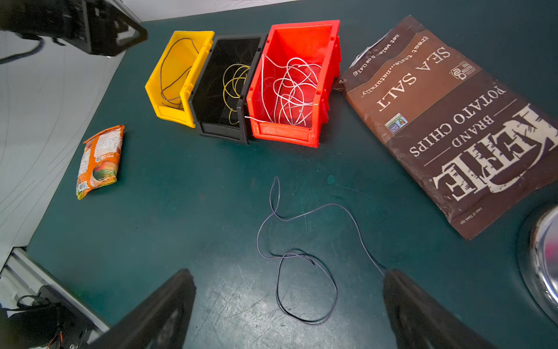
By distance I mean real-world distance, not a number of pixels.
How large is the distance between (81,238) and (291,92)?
580 mm

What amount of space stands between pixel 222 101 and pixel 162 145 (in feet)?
0.608

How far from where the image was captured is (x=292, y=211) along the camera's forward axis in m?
0.322

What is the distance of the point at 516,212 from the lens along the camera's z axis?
0.236m

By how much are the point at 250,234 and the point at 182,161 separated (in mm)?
232

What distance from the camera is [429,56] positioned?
298 mm

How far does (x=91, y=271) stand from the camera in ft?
1.374

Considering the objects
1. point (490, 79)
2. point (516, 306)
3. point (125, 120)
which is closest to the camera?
point (516, 306)

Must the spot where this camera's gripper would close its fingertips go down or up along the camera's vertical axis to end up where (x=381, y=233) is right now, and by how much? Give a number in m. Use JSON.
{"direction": "down", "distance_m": 0.032}

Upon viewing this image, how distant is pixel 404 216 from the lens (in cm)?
27.2

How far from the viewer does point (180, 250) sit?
365 mm

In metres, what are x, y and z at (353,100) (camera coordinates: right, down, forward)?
(0.113, -0.108, 0.328)

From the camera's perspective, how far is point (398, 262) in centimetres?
25.8

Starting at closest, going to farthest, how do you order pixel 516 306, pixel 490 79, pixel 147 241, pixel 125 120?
pixel 516 306, pixel 490 79, pixel 147 241, pixel 125 120

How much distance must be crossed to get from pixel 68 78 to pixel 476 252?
984mm

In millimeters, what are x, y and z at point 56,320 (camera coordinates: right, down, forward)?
(-442, 269, 378)

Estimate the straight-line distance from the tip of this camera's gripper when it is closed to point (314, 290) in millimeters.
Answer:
215

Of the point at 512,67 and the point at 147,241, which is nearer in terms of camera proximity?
the point at 512,67

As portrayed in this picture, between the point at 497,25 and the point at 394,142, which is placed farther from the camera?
the point at 497,25

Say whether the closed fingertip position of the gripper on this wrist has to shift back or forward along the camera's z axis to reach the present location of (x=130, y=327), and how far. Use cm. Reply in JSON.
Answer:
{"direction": "back", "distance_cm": 3.4}

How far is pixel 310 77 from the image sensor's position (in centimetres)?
38.2

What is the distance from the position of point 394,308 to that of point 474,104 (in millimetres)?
303

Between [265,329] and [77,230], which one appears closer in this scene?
[265,329]

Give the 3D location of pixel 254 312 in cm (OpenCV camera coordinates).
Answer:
(-4.7, 19.9, 29.3)

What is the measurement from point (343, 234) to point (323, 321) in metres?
0.109

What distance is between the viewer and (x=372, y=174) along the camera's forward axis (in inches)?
11.90

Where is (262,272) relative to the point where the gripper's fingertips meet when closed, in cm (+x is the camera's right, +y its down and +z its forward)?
(-3.7, 9.9, 21.2)
